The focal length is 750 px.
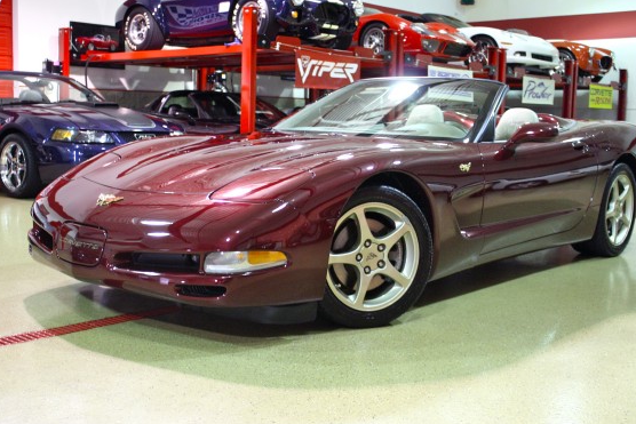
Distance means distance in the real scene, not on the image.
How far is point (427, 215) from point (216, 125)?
5749 millimetres

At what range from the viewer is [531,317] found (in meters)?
3.12

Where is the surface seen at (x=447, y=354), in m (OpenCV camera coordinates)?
(0.45, 0.50, 2.59)

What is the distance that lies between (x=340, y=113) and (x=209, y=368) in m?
1.80

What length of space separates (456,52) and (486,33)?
1.53m

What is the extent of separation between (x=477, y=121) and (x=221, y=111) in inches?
230

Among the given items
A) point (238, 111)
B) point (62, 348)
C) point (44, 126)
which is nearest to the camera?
point (62, 348)

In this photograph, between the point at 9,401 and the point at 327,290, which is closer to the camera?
the point at 9,401

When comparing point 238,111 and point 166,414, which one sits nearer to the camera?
point 166,414

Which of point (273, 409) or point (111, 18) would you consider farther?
point (111, 18)

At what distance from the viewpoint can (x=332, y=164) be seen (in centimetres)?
276

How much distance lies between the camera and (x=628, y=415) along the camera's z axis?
2085 millimetres

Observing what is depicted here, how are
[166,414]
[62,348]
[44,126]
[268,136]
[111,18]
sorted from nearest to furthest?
[166,414] → [62,348] → [268,136] → [44,126] → [111,18]

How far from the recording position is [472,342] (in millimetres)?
2743

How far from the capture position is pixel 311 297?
2.64m

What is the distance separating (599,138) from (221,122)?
5.28 metres

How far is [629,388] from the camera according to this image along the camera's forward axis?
90.7 inches

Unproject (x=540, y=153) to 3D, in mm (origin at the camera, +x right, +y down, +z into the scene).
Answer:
(1105, -290, 3687)

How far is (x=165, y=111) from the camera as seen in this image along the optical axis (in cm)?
880

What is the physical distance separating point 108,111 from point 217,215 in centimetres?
490

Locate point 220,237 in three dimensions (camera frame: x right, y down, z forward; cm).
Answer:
(-32, 8, 247)

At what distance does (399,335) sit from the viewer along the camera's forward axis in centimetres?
280

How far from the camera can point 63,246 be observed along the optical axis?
2790 mm
